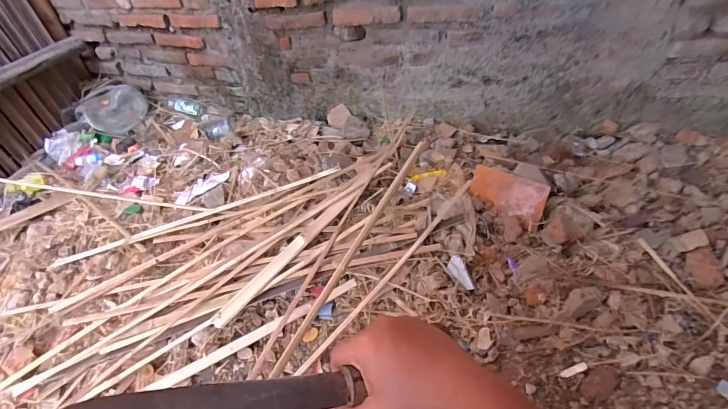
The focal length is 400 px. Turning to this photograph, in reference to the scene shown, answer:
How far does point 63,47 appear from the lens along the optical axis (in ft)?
5.124

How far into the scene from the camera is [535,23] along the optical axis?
1145 mm

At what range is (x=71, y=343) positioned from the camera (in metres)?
0.948

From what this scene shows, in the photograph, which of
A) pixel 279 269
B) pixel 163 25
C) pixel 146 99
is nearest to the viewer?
pixel 279 269

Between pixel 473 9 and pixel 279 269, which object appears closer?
pixel 279 269

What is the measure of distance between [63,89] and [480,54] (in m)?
1.534

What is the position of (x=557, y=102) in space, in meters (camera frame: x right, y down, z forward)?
(0.629, -0.331, 1.286)

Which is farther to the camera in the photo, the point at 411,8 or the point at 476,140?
the point at 476,140

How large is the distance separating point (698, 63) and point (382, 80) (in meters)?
0.934

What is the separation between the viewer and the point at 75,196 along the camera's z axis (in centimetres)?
132.9

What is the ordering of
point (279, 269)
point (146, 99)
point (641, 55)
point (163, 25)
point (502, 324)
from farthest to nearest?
point (146, 99) → point (163, 25) → point (641, 55) → point (279, 269) → point (502, 324)

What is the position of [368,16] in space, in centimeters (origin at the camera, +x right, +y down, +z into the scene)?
(1.5, -58.9, 125.7)

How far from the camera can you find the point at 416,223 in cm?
104.0

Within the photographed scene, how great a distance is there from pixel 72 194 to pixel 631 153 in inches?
70.19

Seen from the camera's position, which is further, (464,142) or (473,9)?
(464,142)

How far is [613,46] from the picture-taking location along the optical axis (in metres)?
1.134

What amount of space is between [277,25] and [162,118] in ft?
2.020

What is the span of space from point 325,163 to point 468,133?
50.8 centimetres

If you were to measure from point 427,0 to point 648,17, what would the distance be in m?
0.608

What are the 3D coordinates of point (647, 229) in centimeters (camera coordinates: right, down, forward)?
(71.0, 6.2, 98.9)

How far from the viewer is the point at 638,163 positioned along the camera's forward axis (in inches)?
47.24

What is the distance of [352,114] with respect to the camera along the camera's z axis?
56.77 inches

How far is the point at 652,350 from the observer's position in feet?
2.684
